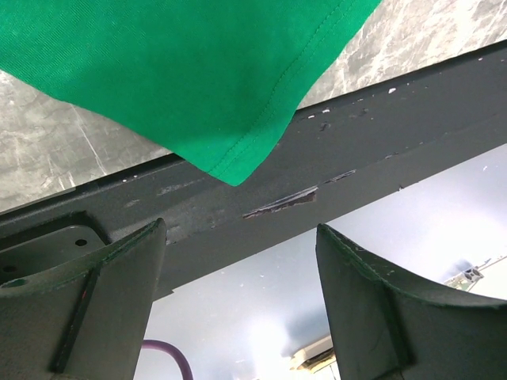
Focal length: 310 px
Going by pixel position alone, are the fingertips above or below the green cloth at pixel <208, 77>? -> Below.
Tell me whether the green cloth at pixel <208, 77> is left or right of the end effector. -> Left.
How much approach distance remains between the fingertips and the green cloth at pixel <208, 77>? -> 6.1 cm.
